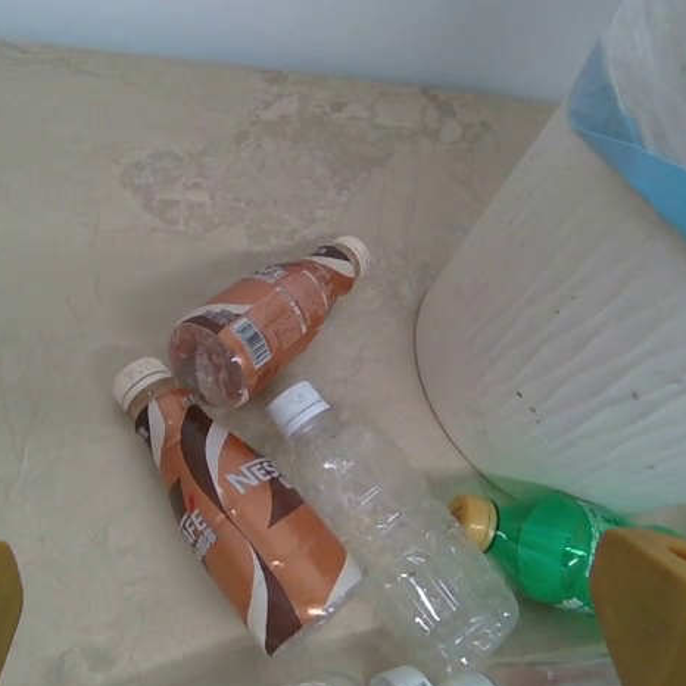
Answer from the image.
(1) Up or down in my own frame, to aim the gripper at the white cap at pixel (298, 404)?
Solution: For pointing at the white cap at pixel (298, 404), the required vertical shift in the tool frame is down.
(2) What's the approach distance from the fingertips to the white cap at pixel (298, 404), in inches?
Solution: Approximately 7.9 in.
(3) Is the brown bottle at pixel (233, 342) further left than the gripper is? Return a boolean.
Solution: True
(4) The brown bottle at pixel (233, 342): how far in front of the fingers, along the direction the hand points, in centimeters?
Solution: About 20.0 cm along the axis.
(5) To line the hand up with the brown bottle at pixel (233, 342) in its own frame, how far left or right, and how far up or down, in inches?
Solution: Move the gripper 1.3 in left and 2.2 in down.
